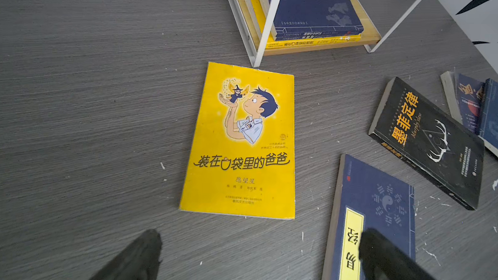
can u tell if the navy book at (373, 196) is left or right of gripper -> right
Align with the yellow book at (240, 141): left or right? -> left
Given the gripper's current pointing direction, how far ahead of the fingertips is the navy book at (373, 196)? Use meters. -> about 0.18m
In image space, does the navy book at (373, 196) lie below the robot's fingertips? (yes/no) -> no
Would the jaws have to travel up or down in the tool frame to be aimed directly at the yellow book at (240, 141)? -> down
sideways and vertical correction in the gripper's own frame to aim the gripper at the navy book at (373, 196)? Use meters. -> right: 0.18m, down: 0.15m
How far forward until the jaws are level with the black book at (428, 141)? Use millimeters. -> about 267mm
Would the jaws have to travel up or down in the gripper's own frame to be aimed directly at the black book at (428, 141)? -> down
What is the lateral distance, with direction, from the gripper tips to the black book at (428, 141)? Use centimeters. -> right: 32cm
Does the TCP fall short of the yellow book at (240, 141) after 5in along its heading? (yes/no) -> yes
